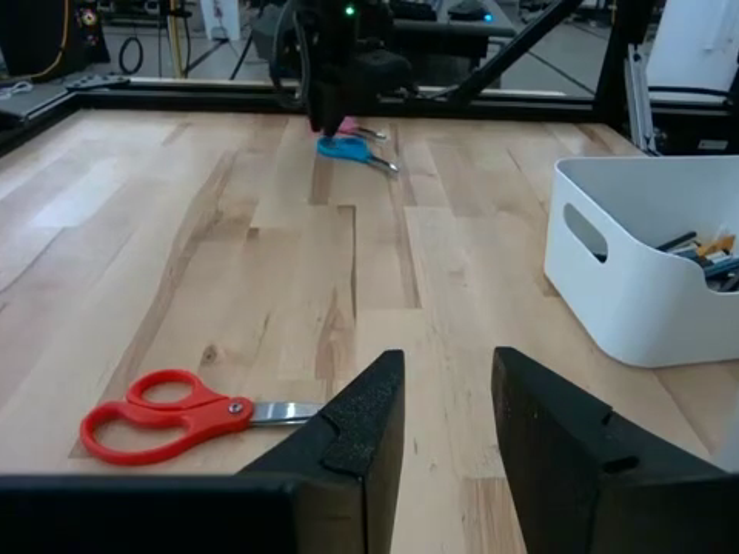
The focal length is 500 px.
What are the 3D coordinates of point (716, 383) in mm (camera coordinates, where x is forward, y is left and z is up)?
(270, -200, -62)

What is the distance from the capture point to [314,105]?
0.527 metres

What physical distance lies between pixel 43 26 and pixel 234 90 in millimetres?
3284

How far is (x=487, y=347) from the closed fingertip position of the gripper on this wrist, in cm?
19.8

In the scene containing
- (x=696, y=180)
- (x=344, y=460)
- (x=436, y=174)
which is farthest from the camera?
(x=436, y=174)

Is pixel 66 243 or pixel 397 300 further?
pixel 66 243

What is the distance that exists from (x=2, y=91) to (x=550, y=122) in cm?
368.0

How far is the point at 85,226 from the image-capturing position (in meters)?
0.419

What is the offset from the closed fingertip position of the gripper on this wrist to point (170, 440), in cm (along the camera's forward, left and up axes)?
(13.1, 11.1, -5.7)

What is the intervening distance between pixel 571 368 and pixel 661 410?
0.165ft

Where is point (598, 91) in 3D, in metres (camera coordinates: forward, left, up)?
(0.646, -0.306, 0.248)

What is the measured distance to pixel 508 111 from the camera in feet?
2.249

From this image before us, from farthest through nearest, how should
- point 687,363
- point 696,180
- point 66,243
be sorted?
1. point 66,243
2. point 696,180
3. point 687,363

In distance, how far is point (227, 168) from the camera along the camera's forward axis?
20.69 inches

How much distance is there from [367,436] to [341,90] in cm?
49.5

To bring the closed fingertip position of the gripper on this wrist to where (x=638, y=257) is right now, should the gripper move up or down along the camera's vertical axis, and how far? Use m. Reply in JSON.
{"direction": "up", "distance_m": 0.030}

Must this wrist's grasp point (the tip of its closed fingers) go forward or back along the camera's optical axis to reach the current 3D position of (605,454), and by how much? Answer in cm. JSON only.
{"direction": "back", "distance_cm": 4.9}

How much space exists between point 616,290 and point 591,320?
0.115 feet

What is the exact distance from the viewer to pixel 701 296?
0.812 feet

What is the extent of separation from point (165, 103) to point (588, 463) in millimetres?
756

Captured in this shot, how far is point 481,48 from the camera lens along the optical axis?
1.061 meters

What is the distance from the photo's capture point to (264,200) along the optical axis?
0.462m

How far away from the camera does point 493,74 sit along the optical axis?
65.9cm

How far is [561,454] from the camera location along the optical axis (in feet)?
0.224

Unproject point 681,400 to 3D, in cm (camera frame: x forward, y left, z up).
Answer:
(26.0, -17.2, -6.8)

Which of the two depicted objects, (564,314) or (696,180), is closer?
(564,314)

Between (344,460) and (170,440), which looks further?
(170,440)
